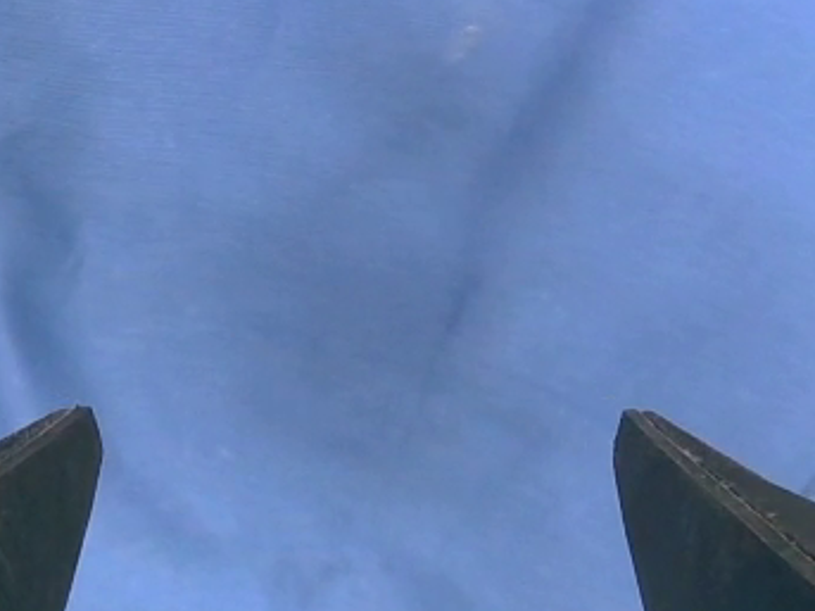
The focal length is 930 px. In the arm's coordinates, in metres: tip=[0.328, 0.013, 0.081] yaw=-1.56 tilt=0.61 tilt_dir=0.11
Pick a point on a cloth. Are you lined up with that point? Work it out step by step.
Cloth: at (369, 112)
Going straight down, the gripper lands at: (385, 322)
Offset right in the picture ≈ -0.003 m
Offset up in the picture ≈ 0.047 m
Picture right, in the arm's axes = (cos(yaw), sin(yaw)) = (cos(-1.56), sin(-1.56)) = (0.011, -1.000)
Picture up, in the arm's axes = (-sin(yaw), cos(yaw)) = (1.000, 0.011)
Move = offset right × picture right + offset up × picture up = -0.003 × (0.011, -1.000) + 0.047 × (1.000, 0.011) = (0.047, 0.004) m
New position = tip + move = (0.328, 0.013) + (0.047, 0.004) = (0.375, 0.017) m
Length of the move = √(0.047² + 0.004²) = 0.047 m
Lined up (within 0.02 m)? 0.047 ≥ 0.02, so no
